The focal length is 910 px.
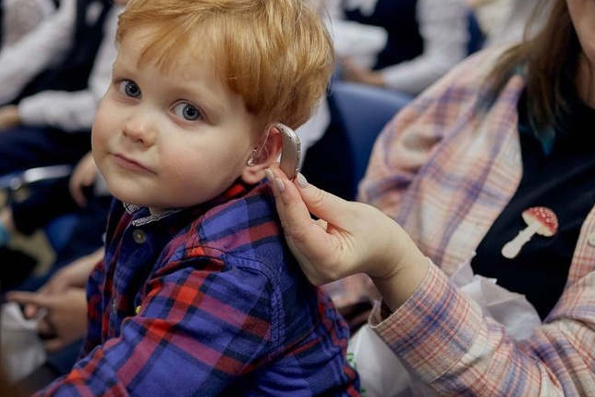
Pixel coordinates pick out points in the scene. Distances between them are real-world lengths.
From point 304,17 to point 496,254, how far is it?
1.73 feet

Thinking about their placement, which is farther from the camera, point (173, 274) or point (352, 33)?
point (352, 33)

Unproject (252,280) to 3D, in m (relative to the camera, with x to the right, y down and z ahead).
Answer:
(-0.04, 0.08, 0.91)

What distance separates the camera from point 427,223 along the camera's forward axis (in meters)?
1.44

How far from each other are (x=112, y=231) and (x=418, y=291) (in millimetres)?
393

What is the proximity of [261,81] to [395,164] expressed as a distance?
67 centimetres

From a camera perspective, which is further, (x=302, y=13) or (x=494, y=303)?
(x=494, y=303)

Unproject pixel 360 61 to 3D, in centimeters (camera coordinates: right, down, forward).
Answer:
(23, -49, 321)

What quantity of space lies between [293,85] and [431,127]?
2.07 ft

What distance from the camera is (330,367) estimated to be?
1.03 meters

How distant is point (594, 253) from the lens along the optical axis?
123 centimetres

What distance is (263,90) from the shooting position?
94 cm

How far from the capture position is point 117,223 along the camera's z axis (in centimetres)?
114

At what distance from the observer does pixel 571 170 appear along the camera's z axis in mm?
1327

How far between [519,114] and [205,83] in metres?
0.71

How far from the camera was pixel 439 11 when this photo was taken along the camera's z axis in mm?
3388

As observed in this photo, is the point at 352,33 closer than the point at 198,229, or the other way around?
the point at 198,229

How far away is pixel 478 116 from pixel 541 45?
15 centimetres

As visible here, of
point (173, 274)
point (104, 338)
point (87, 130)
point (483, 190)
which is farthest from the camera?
point (87, 130)

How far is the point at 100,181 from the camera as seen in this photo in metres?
2.17

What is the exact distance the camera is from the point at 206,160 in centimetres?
92

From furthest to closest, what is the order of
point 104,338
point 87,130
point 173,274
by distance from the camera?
1. point 87,130
2. point 104,338
3. point 173,274

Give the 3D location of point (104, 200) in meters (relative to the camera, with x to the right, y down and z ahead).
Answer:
(-0.46, 0.00, 2.15)
